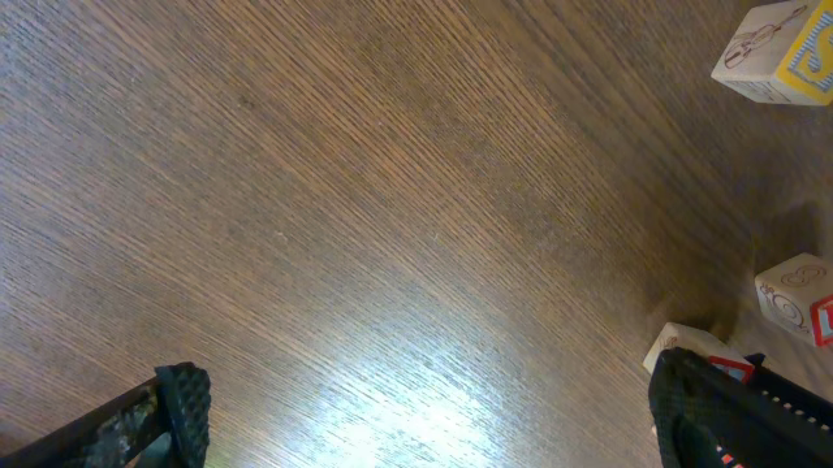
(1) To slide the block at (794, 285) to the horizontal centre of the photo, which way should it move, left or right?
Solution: left
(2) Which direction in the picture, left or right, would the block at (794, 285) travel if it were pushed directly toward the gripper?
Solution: left
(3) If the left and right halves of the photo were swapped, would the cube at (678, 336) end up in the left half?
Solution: yes
